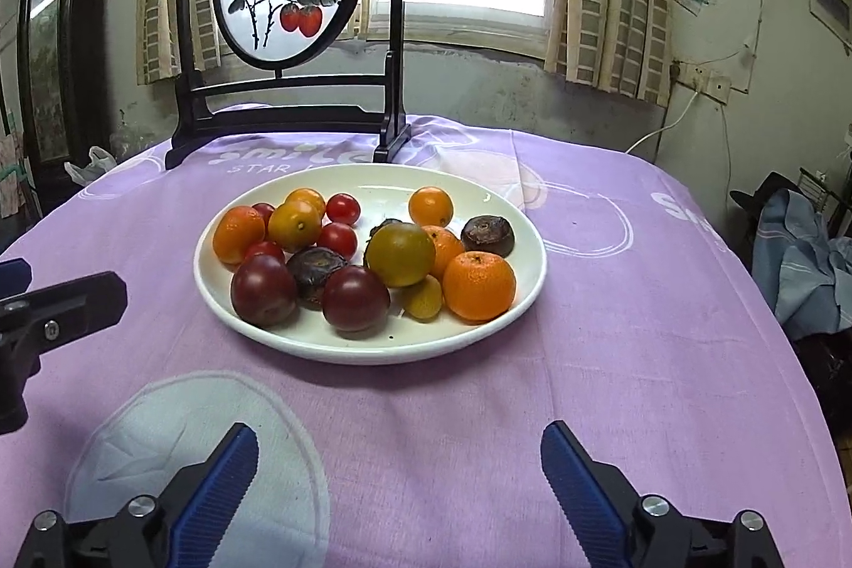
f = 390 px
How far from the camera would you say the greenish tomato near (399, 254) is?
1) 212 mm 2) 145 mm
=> 1) 212 mm
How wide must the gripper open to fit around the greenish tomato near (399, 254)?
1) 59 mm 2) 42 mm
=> 2) 42 mm
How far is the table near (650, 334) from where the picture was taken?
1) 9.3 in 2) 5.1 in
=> 1) 9.3 in
